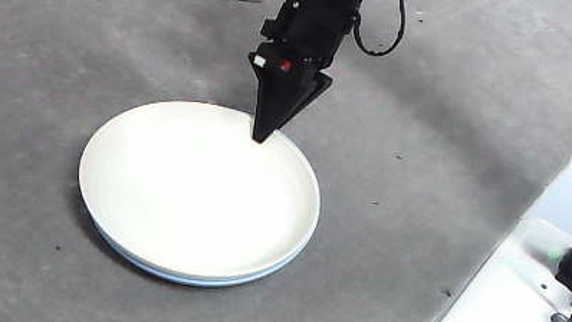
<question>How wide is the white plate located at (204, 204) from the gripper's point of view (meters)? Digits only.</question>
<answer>0.203</answer>
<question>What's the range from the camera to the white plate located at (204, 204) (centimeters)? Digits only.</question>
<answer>56.5</answer>
